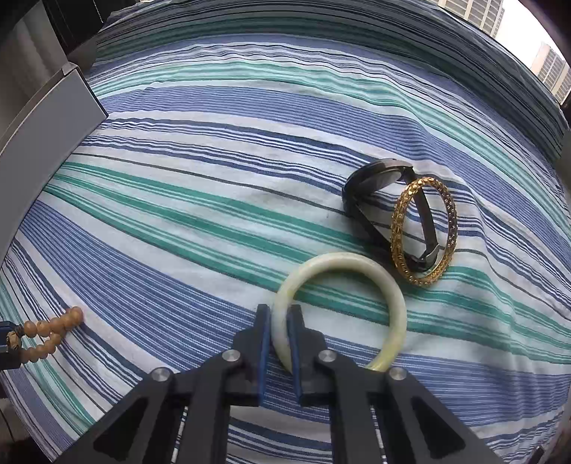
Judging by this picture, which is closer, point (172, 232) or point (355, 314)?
point (355, 314)

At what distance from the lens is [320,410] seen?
99 millimetres

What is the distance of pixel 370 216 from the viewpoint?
0.147 metres

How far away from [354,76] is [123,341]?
0.342 metres

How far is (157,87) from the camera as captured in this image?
0.757 ft

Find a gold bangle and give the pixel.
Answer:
(404, 223)

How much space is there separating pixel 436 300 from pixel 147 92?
387mm

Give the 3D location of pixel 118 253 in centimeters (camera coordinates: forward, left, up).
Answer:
(13.9, 12.5, -1.4)

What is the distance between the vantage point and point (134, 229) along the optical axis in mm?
147

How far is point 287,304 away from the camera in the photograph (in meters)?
0.119

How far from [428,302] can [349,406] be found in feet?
0.333

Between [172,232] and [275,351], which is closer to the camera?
[275,351]

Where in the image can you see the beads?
(53, 326)

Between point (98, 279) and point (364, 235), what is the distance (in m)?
0.197

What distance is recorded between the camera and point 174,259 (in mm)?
137

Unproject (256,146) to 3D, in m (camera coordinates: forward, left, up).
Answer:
(0.173, 0.022, 0.069)

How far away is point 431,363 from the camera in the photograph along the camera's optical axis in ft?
0.347

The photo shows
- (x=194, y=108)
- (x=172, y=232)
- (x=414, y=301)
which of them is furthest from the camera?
(x=194, y=108)

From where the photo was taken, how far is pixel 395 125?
0.596ft

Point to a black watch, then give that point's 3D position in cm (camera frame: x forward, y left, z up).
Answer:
[374,178], at (12.4, -5.2, 3.2)
